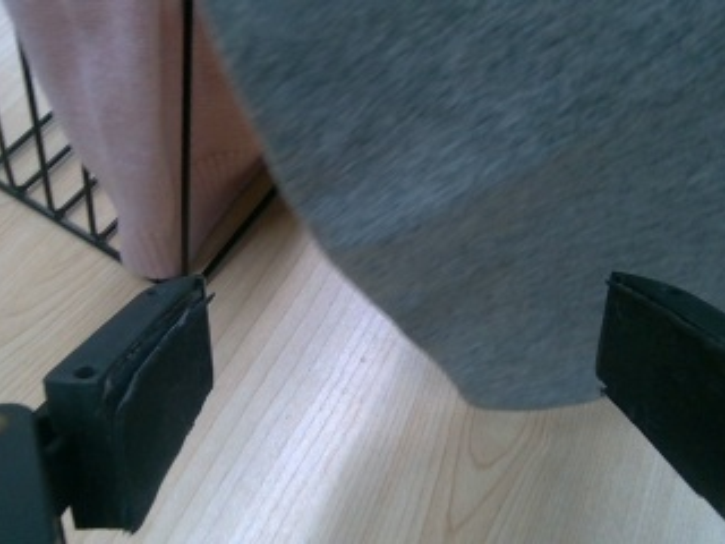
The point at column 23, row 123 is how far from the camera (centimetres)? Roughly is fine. Maybe 30 cm.
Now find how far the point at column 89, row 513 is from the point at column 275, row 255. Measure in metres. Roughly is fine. Approximately 0.20 m.
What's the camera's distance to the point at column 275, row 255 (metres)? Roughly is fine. The camera is 0.26 m from the point at column 275, row 255.
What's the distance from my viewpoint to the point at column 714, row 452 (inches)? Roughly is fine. It's about 3 in away.
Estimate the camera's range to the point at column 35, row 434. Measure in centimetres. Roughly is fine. Close to 6 cm.
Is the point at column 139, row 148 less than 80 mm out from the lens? No.
